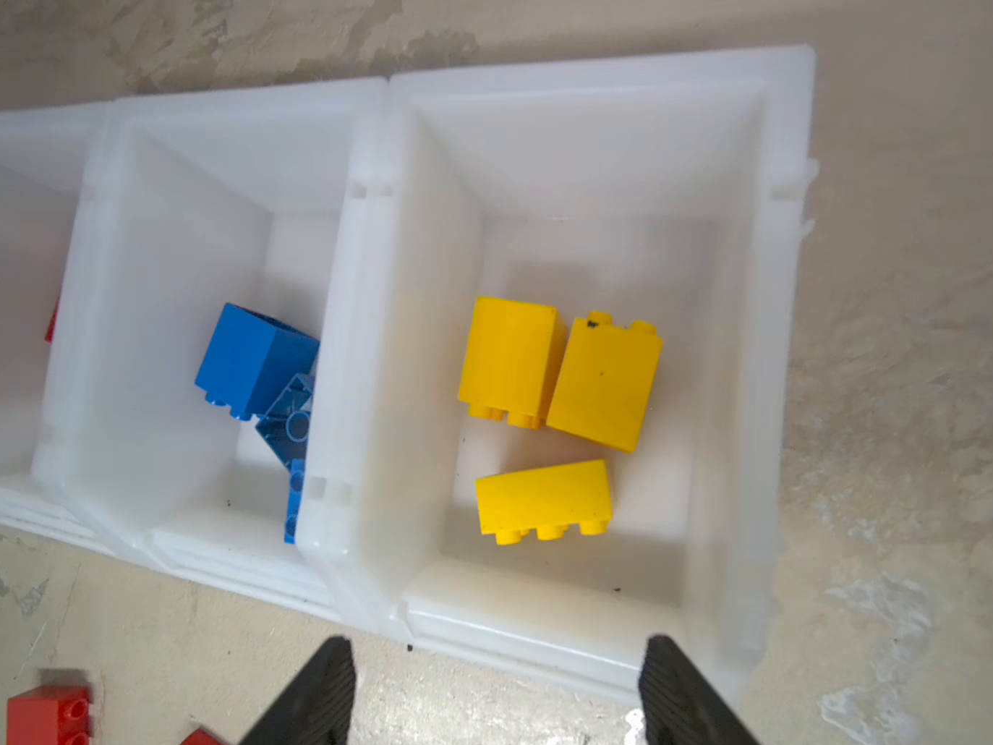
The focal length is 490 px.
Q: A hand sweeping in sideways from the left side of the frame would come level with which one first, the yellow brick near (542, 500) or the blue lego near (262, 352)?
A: The blue lego
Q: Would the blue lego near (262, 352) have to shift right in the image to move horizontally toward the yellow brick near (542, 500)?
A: Yes
